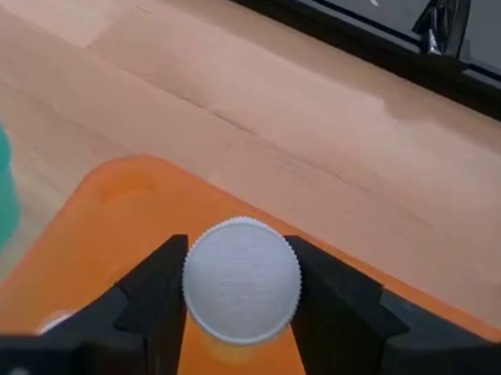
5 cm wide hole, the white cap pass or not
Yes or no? Yes
